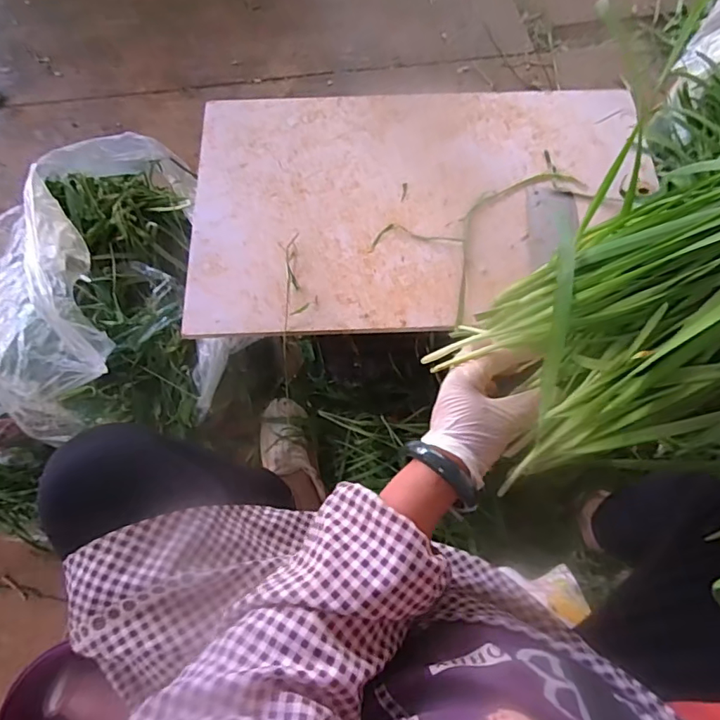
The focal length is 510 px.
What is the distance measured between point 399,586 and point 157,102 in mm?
1301

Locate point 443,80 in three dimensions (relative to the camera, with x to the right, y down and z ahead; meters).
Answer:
(0.204, -0.684, 1.256)

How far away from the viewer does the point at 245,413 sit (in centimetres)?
86.6

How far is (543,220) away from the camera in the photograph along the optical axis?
0.722 m

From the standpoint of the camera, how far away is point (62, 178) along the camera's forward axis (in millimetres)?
877

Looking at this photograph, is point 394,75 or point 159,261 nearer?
point 159,261

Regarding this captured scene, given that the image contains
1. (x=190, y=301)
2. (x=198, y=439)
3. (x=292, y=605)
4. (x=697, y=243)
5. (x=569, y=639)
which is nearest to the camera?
(x=697, y=243)

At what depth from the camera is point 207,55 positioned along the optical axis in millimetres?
1297

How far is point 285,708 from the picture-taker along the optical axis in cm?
29.6

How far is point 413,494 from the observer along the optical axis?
386 millimetres

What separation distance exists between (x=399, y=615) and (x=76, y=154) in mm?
822

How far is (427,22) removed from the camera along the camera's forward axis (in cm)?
136.5

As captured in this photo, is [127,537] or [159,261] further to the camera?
[159,261]

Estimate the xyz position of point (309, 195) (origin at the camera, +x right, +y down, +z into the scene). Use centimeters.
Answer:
(-7.4, -24.0, 74.6)

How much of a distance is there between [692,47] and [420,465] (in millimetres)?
787

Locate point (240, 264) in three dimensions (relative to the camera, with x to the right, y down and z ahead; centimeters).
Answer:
(-16.1, -12.8, 69.1)

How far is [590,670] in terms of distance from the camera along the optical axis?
0.352 m

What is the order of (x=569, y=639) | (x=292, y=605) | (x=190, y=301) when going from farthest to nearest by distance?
1. (x=190, y=301)
2. (x=569, y=639)
3. (x=292, y=605)

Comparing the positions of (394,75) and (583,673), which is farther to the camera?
(394,75)

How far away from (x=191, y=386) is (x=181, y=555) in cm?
37.5

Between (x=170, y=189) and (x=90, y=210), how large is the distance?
0.458 feet

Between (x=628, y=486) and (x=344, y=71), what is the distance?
115.0 cm

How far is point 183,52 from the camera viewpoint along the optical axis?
1301 millimetres
